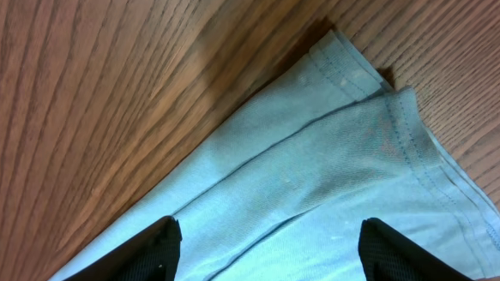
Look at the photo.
sideways move to the cloth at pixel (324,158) = 3.4 centimeters right.
